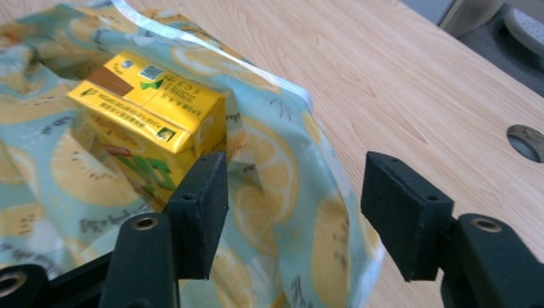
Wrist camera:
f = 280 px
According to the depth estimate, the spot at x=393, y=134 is twenty-eight centimetres from the camera.
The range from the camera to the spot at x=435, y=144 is twenty-eight centimetres.
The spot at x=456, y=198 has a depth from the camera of twenty-five centimetres.
